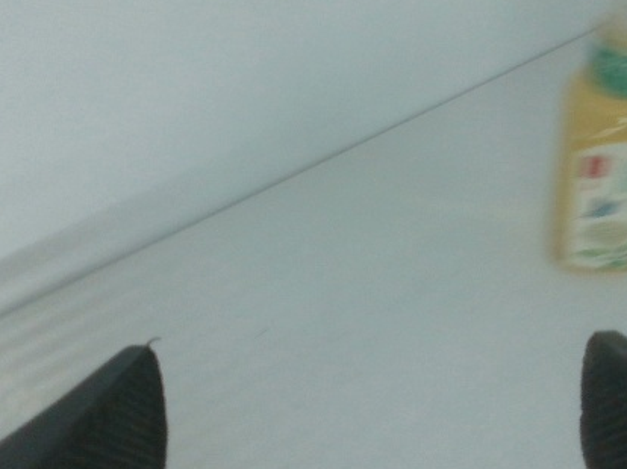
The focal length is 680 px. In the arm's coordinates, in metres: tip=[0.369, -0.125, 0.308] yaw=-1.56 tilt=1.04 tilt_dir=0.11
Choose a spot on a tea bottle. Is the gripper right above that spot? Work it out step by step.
Tea bottle: at (621, 168)
Going straight down, the gripper lands: below the image
Gap right in the image ≈ 0.106 m
Gap up in the image ≈ 0.177 m
Image right, in the arm's axes = (cos(yaw), sin(yaw)) = (cos(-1.56), sin(-1.56)) = (0.011, -1.000)
Image up, in the arm's axes = (-sin(yaw), cos(yaw)) = (1.000, 0.011)
Move = gap right × image right + gap up × image up = 0.106 × (0.011, -1.000) + 0.177 × (1.000, 0.011) = (0.178, -0.104) m
Target = tip + move = (0.369, -0.125) + (0.178, -0.104) = (0.547, -0.229) m
Length of the move = √(0.178² + (-0.104)²) = 0.206 m
Lined up (within 0.02 m)? 0.206 ≥ 0.02, so no
